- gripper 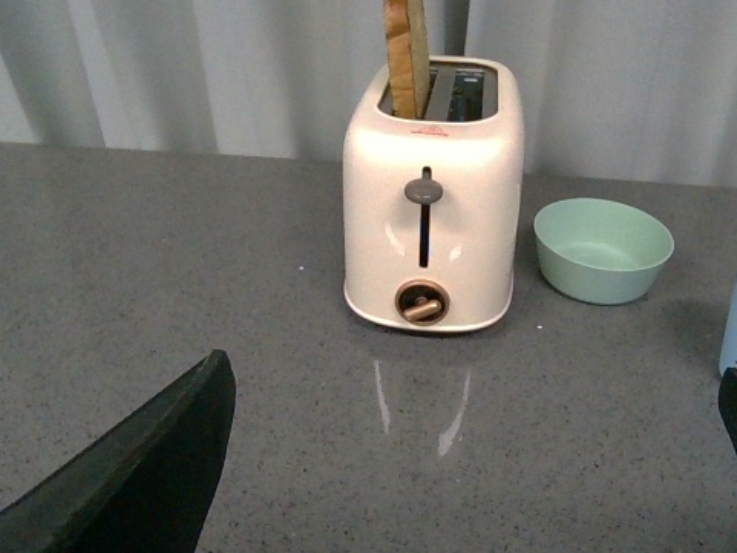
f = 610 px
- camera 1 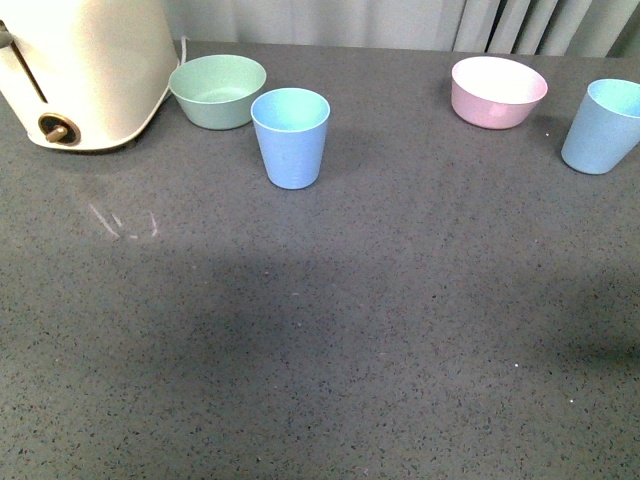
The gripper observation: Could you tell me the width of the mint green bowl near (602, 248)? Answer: 4.5 inches.
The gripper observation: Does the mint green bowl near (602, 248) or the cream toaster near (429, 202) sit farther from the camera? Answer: The mint green bowl.
